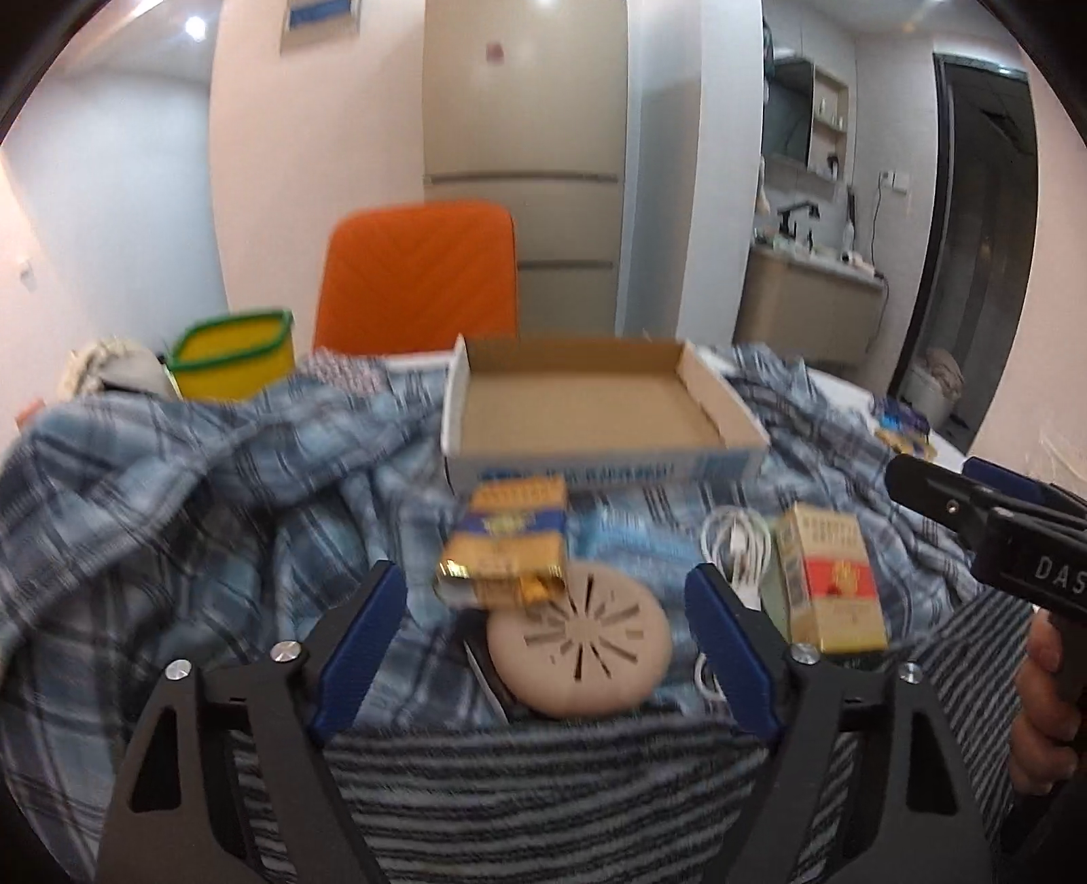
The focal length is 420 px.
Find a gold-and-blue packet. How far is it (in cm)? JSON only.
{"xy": [510, 545], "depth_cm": 18.5}
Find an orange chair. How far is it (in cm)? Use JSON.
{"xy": [418, 273], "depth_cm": 61.3}
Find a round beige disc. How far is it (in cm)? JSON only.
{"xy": [581, 647], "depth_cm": 16.3}
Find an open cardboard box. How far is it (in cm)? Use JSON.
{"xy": [585, 409], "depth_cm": 37.9}
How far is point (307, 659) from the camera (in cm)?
6.6
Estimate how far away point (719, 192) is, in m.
1.009
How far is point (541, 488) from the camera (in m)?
0.230
